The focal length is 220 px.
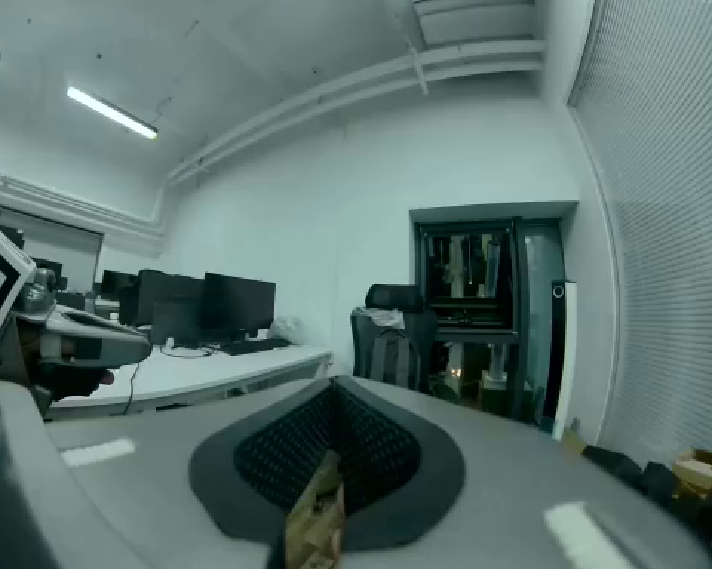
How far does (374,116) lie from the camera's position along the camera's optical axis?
1985mm

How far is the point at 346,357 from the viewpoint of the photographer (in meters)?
1.830

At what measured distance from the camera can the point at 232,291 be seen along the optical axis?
59.60 inches

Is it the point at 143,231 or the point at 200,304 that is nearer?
the point at 200,304

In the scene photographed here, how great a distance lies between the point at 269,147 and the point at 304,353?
2663mm

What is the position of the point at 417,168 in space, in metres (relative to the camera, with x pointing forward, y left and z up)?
(1.755, -0.540, 0.987)

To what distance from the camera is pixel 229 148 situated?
2434 mm

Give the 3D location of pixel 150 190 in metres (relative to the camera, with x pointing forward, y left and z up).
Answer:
(2.822, 3.593, 1.625)

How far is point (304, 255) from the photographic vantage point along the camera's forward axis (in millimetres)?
2115

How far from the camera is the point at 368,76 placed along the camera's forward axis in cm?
149.4

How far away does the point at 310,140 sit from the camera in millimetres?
2287

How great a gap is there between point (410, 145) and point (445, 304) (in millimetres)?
1614

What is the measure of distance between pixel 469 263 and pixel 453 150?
1134 millimetres

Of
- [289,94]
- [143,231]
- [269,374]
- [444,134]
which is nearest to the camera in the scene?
[269,374]

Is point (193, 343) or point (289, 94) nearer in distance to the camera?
point (193, 343)

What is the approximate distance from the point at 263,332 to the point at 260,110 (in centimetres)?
274.5

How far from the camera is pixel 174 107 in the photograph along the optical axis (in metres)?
1.927

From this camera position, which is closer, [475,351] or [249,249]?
[249,249]

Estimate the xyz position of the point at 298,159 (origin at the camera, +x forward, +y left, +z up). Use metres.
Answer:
(2.317, 0.648, 1.454)

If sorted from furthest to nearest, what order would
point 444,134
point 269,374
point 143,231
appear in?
1. point 143,231
2. point 444,134
3. point 269,374

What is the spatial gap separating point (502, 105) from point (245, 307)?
286.6 cm

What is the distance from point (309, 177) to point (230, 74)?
157.2 cm

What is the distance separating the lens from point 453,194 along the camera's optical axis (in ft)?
5.322
